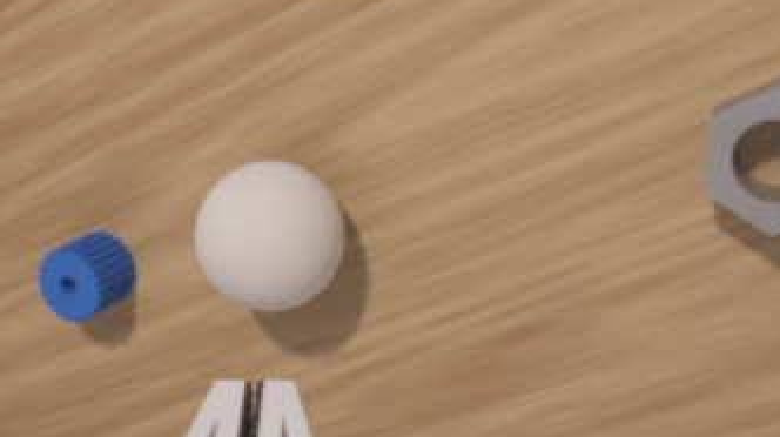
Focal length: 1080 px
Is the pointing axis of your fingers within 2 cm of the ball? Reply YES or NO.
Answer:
NO.
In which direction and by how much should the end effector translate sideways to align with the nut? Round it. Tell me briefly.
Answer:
About 11 cm right.
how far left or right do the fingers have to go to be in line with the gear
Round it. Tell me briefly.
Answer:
For the gear: 7 cm left.
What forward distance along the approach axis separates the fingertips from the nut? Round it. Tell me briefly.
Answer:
12 cm ahead.
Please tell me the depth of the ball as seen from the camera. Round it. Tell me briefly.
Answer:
Looks like 29 cm.
